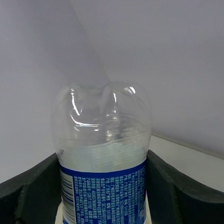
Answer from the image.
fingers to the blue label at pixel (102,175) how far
3.9 cm
